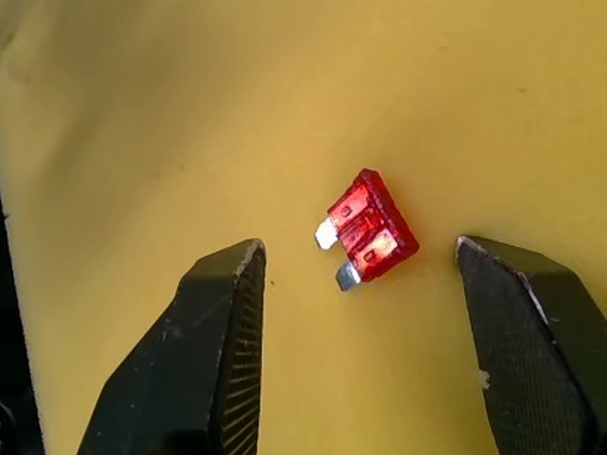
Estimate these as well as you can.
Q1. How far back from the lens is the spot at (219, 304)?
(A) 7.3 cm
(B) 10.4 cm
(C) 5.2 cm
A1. A

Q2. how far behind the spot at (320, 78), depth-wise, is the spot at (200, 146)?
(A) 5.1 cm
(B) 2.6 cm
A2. B

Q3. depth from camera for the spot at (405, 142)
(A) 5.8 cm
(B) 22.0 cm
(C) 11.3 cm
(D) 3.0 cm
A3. C

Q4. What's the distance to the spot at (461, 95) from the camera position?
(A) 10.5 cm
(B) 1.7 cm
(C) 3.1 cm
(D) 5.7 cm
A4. A

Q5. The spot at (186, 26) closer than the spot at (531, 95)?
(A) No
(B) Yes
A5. A

